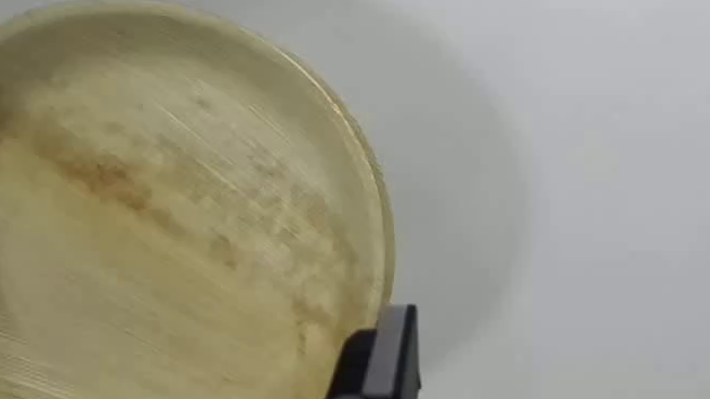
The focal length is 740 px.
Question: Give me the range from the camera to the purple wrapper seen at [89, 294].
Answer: I can't find the purple wrapper in this picture.

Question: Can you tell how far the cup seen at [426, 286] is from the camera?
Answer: I'd need a view that shows the cup, and this one doesn't.

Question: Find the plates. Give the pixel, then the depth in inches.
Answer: [142, 242], 17 inches

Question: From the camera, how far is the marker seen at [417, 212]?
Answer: I can't tell, because I don't see any marker.

